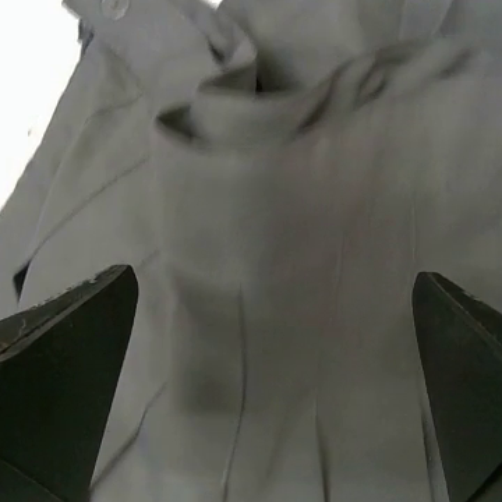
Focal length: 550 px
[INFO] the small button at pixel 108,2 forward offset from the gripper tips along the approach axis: 168 millimeters.
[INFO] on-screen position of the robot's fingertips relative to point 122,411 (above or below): Above.
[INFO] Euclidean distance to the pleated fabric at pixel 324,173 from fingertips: 76 millimeters.
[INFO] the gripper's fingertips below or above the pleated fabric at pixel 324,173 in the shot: Below.
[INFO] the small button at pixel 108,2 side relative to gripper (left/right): Left.
